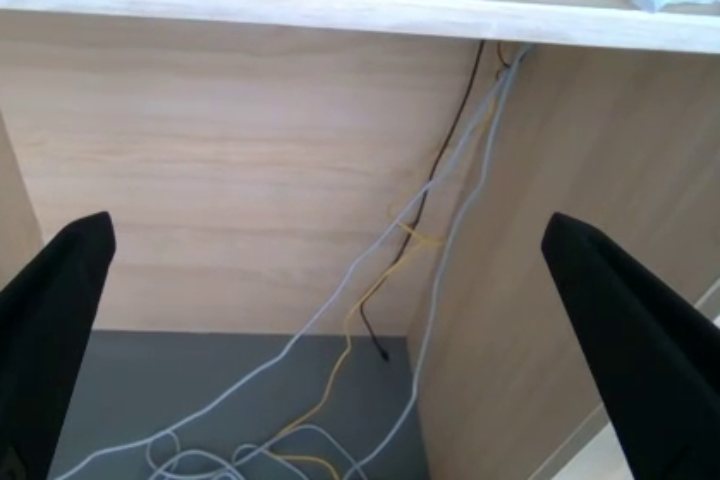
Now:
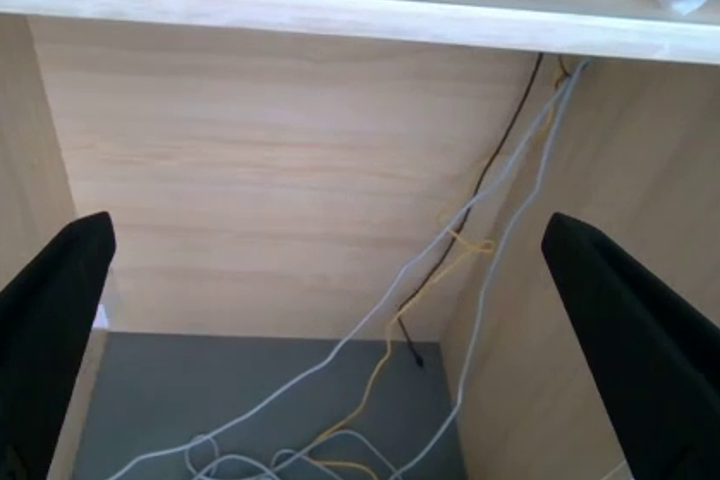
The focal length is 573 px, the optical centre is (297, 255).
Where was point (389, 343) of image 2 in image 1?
[349, 337]
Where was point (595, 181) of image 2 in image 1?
[532, 171]
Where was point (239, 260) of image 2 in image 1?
[198, 256]
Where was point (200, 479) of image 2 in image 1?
[160, 474]
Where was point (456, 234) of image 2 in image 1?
[410, 230]
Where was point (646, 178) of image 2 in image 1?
[575, 166]
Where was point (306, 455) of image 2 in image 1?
[267, 449]
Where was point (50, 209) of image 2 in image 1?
[1, 208]
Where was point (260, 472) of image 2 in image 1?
[220, 467]
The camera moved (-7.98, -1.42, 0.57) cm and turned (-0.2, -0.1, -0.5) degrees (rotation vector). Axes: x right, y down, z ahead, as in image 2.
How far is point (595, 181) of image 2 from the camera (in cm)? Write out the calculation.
Same point in image 1: (532, 171)
Lens distortion: small
Without the rotation = (532, 171) rotated by (0.2, 0.1, 0.5) degrees = (534, 171)
Shift in x = 534 - 595 = -61 px
Pixels from centre = 534 - 297 = 237 px
Depth = (focal length × move right - pixels from centre × move ahead) / shift = (573 × (-7.98) - 237 × 0.57) / (-61) = (-4572.54 - 135.09) / (-61) = -4707.63 / (-61) = 77.2 cm
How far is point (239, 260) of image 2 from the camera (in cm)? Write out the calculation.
Same point in image 1: (198, 256)
Lens distortion: small
Without the rotation = (198, 256) rotated by (0.2, 0.1, 0.5) degrees = (199, 253)
Shift in x = 199 - 239 = -40 px
Pixels from centre = 199 - 297 = -98 px
Depth = (focal length × move right - pixels from centre × move ahead) / shift = (573 × (-7.98) - (-98) × 0.57) / (-40) = (-4572.54 - (-55.86)) / (-40) = -4516.68 / (-40) = 112.9 cm
